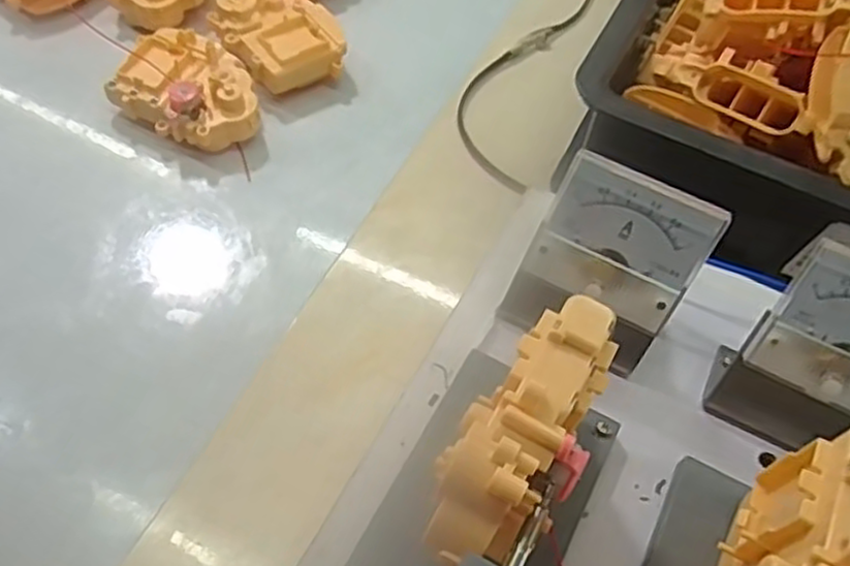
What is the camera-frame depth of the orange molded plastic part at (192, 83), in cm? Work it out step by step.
Edge pixels: (122, 62), (258, 132)
Physical span across the line of sight: about 10.2 cm
Apparent span = sqrt((258 - 122)^2 + (132 - 62)^2) = 153 px
Focal length: about 730 px
Depth = focal length * physical span / apparent span = 730 * 10.2 / 153 = 48.7 cm
